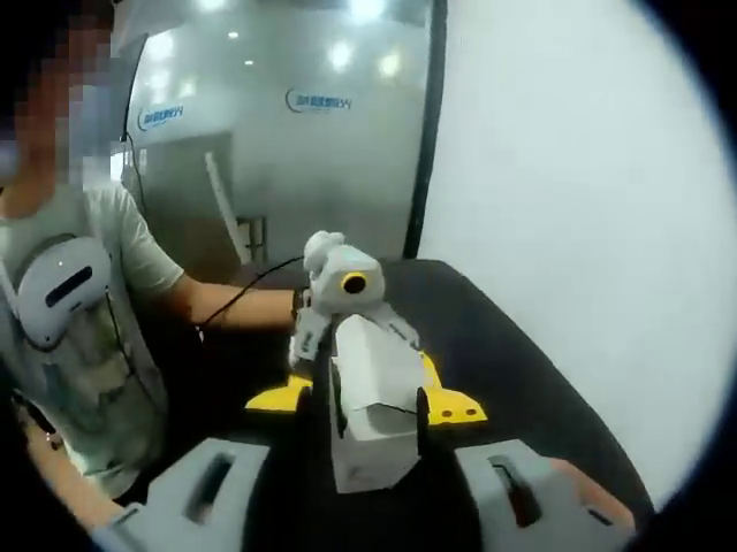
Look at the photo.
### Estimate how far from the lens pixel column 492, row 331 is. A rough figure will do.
Estimated at 49 centimeters.

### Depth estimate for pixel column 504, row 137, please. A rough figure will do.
It's 50 centimeters away.

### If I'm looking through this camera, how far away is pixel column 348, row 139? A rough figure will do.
Around 78 centimeters.

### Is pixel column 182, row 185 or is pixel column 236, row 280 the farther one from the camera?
Pixel column 182, row 185 lies farther out.

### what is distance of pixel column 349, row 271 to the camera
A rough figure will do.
Estimated at 22 centimeters.

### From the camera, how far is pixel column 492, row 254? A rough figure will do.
I'd estimate 61 centimeters.

